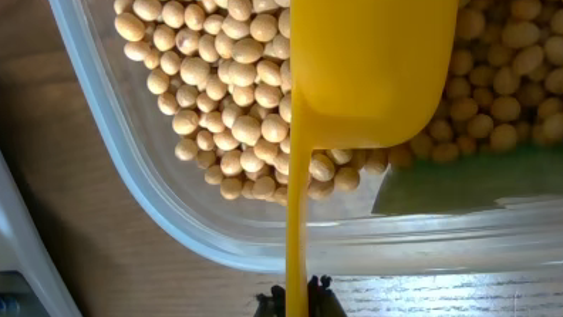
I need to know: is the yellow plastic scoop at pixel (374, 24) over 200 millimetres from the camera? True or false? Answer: false
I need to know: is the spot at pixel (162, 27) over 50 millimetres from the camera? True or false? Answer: true
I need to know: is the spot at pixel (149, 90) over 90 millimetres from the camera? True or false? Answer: true
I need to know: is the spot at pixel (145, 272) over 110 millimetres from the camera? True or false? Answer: true
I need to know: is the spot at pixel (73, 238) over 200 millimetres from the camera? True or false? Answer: true
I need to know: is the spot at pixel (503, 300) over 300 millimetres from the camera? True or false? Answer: false
